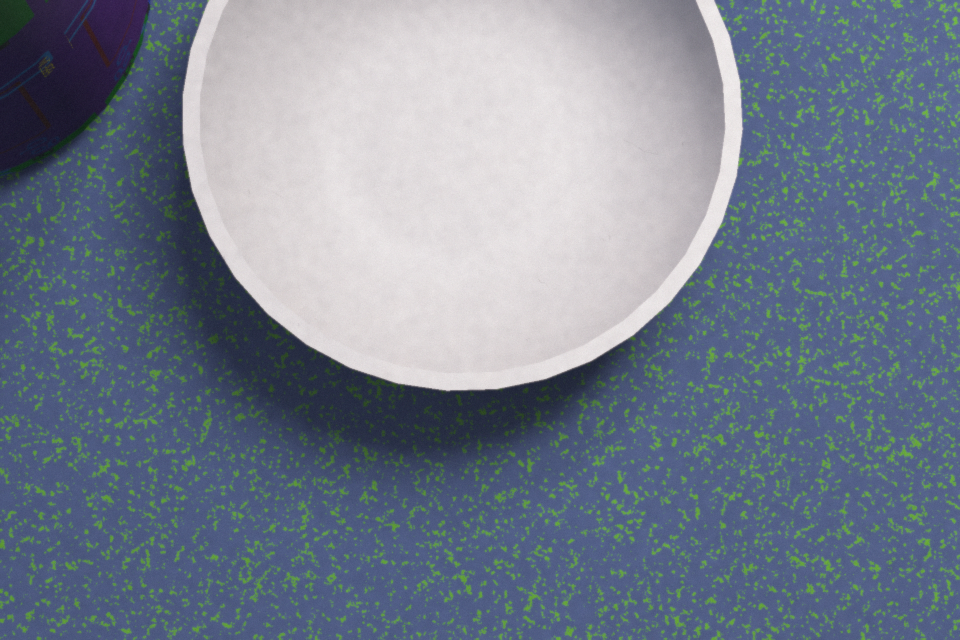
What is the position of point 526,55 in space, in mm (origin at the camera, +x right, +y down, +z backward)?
(9, -50, -410)

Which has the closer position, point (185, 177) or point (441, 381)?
point (441, 381)

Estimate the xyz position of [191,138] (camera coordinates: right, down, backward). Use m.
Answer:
(-0.051, -0.032, -0.381)

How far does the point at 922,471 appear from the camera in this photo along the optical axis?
15.88 inches

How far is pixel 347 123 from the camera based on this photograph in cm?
40.8

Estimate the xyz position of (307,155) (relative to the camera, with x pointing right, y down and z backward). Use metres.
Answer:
(-0.032, -0.031, -0.405)

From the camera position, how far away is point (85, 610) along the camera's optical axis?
0.396 m

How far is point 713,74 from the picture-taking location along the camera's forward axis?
1.270 feet

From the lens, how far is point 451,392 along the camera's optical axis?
404 mm

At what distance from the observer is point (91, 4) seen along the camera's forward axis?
36.3 cm

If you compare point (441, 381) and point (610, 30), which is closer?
point (441, 381)

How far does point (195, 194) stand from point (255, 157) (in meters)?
0.020

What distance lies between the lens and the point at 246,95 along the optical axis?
0.395 meters

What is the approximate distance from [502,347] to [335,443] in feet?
0.127

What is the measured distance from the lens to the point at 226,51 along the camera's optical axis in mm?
389

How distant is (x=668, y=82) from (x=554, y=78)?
24mm

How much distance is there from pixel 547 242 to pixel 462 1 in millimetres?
49

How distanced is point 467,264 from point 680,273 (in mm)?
45

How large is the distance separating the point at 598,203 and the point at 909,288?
0.202ft

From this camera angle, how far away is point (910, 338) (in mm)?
407
